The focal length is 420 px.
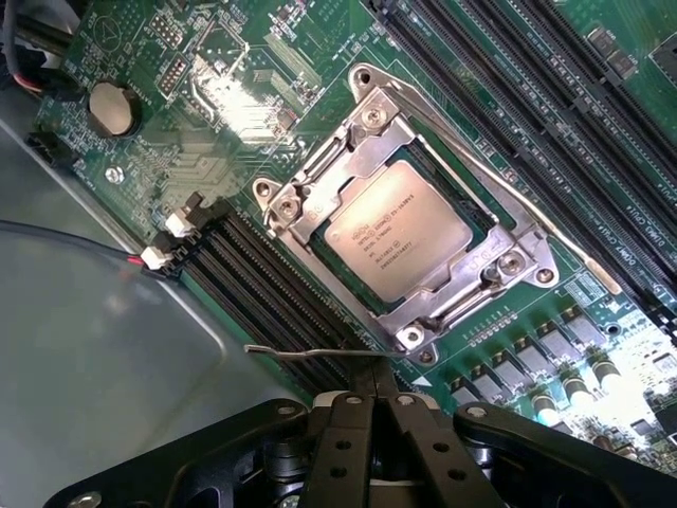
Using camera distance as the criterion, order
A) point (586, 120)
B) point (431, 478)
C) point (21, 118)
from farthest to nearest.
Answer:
1. point (21, 118)
2. point (586, 120)
3. point (431, 478)

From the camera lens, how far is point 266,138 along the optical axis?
6.29 inches

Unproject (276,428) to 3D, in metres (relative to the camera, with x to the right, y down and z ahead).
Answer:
(-0.014, 0.039, 0.096)

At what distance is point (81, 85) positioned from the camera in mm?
172

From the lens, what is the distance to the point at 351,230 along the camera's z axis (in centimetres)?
15.5

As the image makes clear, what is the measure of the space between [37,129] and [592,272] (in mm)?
236

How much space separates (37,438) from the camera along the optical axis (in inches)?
4.62

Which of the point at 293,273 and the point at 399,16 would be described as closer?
the point at 399,16

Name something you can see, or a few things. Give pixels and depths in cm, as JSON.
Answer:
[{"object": "thin metal socket lever", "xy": [296, 355], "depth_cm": 18.6}, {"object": "metal-framed socket", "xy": [497, 266], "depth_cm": 14.8}, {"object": "green motherboard", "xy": [243, 95], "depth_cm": 15.6}, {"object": "cpu", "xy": [397, 243], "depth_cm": 15.2}]

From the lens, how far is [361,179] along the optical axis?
0.148 metres

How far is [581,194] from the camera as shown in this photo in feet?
0.445

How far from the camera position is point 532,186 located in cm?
13.7

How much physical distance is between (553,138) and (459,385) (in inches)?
3.96

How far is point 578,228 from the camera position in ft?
0.457

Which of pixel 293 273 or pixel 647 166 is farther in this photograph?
pixel 293 273

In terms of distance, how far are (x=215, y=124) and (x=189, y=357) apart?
96mm

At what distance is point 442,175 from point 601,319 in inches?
3.09

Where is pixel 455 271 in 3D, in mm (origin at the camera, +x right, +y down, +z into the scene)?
(43, 5, 151)
